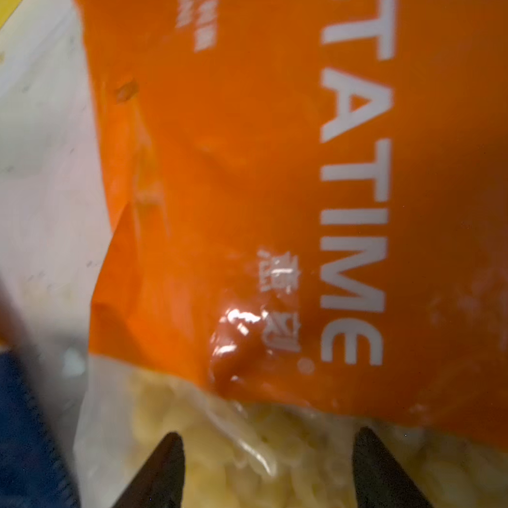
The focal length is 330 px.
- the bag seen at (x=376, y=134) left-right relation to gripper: right
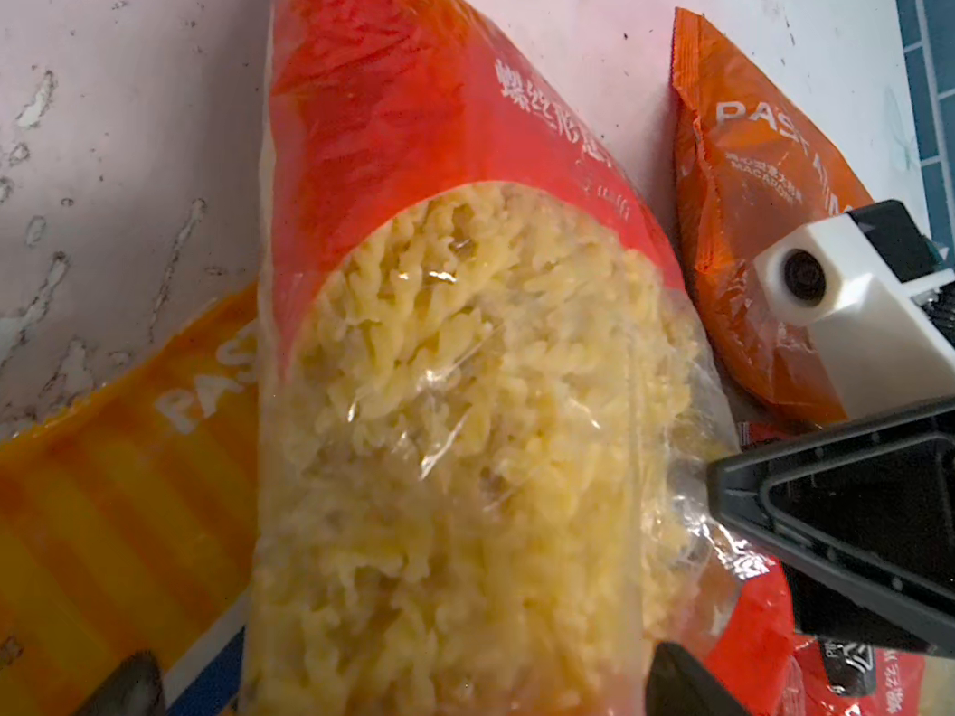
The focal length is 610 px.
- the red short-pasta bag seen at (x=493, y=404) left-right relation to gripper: right
